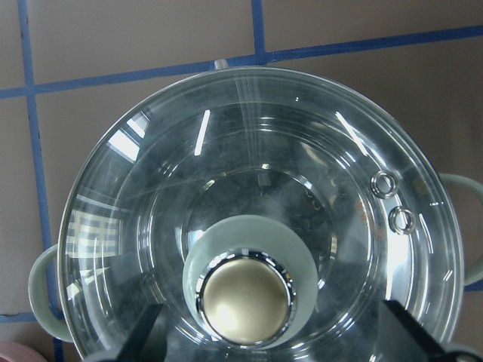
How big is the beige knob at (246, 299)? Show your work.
Actual size ≈ 3.7 cm
Edges: (246, 259), (246, 345)
Size in the image = 345 - 259 = 86 px
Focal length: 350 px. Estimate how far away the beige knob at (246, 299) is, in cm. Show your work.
Distance from the camera = focal length * actual size / size in the image = 350 * 3.7 / 86 = 15.1 cm
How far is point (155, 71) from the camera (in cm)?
34.7
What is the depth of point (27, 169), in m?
0.363
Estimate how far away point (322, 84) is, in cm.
20.4
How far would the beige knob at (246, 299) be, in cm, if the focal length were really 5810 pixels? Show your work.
Distance from the camera = focal length * actual size / size in the image = 5810 * 3.7 / 86 = 250.0 cm
